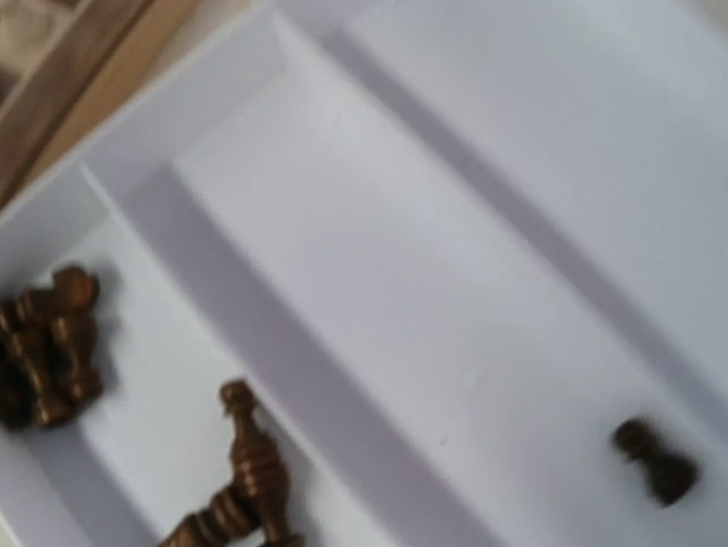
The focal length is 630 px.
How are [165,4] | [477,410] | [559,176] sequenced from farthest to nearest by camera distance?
[165,4]
[559,176]
[477,410]

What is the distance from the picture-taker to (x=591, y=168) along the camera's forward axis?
0.212m

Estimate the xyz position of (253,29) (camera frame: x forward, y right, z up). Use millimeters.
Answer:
(202, -37, 82)

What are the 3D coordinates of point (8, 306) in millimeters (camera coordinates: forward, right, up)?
(195, -120, -11)

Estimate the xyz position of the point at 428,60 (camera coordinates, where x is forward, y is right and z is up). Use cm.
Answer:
(22.8, 2.4, 8.0)

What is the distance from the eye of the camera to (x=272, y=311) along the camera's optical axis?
0.204m

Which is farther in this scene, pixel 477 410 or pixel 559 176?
pixel 559 176

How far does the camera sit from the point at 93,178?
0.642 feet

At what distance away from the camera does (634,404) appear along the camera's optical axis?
189 millimetres

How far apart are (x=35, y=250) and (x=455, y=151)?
150 millimetres

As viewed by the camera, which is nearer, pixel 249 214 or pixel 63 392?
pixel 63 392

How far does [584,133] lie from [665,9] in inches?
2.86

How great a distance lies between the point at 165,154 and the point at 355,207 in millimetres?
71

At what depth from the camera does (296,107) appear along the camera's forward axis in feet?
0.742

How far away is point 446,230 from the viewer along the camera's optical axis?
0.208 m

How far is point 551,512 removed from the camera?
0.592 ft

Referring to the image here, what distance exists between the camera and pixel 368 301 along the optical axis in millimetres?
203

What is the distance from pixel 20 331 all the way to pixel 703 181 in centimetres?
24.1

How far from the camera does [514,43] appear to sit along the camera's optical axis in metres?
0.228

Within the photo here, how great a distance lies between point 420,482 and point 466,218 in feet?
0.284

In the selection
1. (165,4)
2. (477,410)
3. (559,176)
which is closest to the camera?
(477,410)

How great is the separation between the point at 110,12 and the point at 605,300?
0.205 metres

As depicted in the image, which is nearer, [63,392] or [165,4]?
[63,392]
